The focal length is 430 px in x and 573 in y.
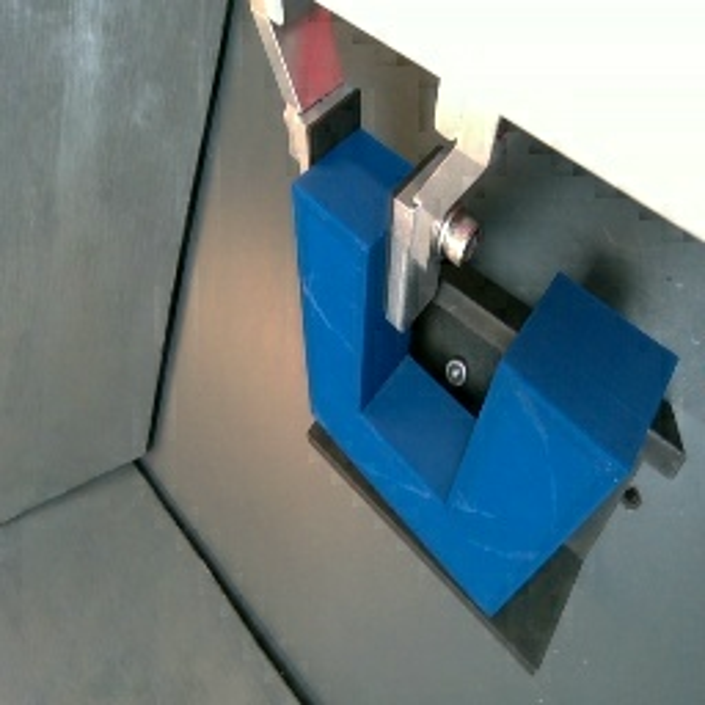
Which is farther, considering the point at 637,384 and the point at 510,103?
the point at 637,384

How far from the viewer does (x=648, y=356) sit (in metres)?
0.100

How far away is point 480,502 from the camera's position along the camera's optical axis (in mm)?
129

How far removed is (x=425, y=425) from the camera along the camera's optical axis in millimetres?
162

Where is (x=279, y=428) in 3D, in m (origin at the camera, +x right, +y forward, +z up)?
(-0.041, 0.270, -0.036)

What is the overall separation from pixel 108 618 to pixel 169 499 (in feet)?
0.240

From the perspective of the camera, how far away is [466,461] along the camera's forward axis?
4.96 inches

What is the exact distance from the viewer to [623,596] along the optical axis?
0.570ft

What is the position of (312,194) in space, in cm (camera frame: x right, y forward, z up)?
(-0.9, 12.4, 3.4)

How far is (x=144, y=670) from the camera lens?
11.62 inches

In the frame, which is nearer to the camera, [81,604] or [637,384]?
[637,384]

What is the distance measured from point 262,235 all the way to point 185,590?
203mm

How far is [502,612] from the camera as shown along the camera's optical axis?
0.168 m

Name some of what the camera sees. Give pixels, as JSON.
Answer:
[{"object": "fixture", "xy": [464, 337]}]

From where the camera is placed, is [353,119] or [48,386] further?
[48,386]

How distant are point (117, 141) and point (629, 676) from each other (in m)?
0.338

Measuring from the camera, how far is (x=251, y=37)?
0.248 meters

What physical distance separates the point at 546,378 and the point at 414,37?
6.1 cm
